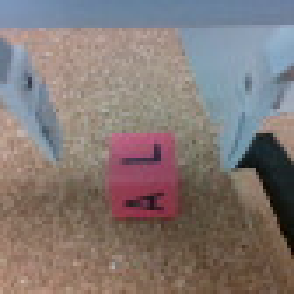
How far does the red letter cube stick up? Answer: It's 3.8 cm tall.
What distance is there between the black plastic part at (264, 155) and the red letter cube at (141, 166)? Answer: About 16.1 cm apart.
